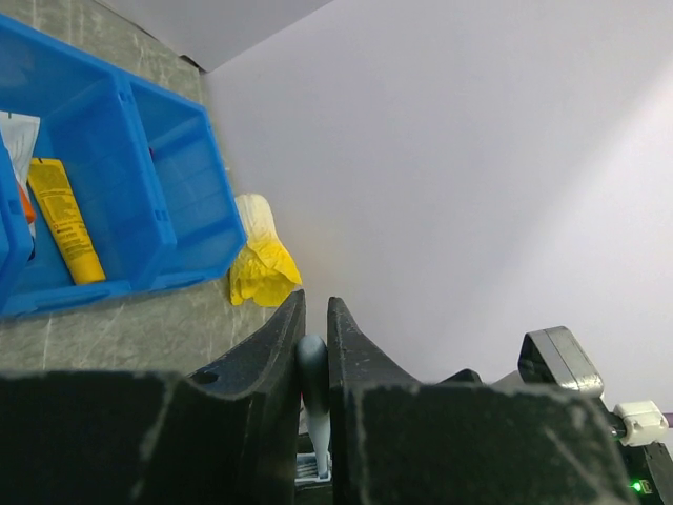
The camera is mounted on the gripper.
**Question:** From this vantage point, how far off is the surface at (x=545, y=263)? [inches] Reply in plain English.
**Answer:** Relative to the camera, the surface at (x=545, y=263) sits at a depth of 26.9 inches.

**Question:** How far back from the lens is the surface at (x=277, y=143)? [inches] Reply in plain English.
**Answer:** The surface at (x=277, y=143) sits 32.7 inches from the camera.

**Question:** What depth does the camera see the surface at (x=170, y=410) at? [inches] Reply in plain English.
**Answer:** The camera sees the surface at (x=170, y=410) at a depth of 1.5 inches.

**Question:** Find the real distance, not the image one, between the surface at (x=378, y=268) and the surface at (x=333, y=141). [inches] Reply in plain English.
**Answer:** distance from the surface at (x=378, y=268) to the surface at (x=333, y=141) is roughly 10.2 inches

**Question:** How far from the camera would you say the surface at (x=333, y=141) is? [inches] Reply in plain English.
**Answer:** The surface at (x=333, y=141) appears at a camera distance of 31.2 inches.

